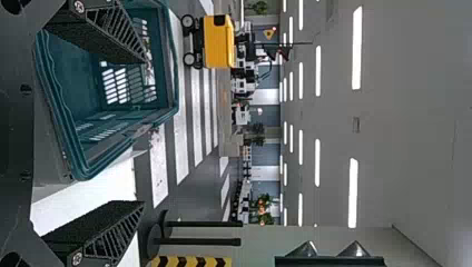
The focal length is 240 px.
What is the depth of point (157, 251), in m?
2.41
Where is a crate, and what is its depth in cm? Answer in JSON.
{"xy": [111, 100], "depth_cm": 46.7}
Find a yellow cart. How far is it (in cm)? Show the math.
Pixel: (210, 29)
Edge pixels: (207, 16), (209, 68)
Span in pixels = √((209 - 207)² + (68 - 16)²) = 52 px
Real span ≈ 71.5 cm
Depth = focal length · real span / span in pixels = 240 · 71.5 / 52 = 330.0 cm
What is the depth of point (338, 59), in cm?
471.1
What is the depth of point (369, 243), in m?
2.55
